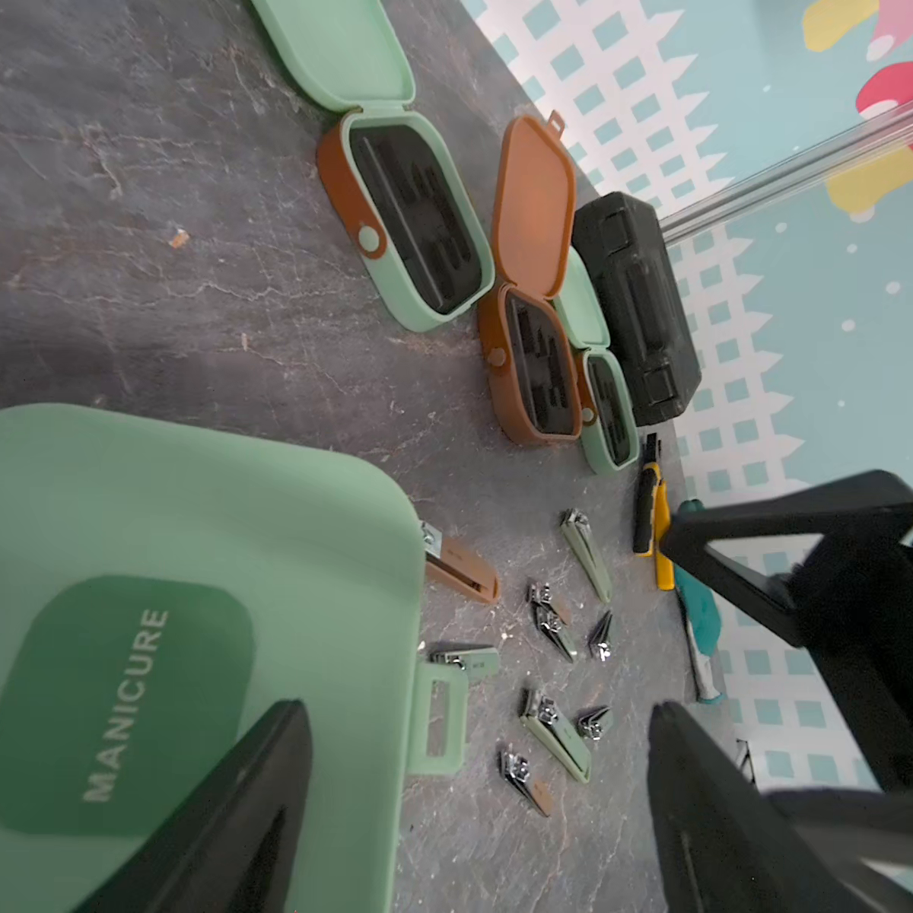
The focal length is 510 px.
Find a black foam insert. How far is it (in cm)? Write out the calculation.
Pixel: (531, 328)
Edge pixels: (529, 303), (555, 434)
Apparent span = √((555 - 529)² + (434 - 303)²) = 134 px
Actual span ≈ 9.5 cm
Distance from the camera = focal length · actual span / apparent span = 510 · 9.5 / 134 = 36.2 cm
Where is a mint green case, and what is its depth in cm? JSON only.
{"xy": [74, 549], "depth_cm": 10.5}
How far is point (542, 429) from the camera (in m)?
0.359
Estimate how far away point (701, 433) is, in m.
0.776
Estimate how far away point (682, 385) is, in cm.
55.8
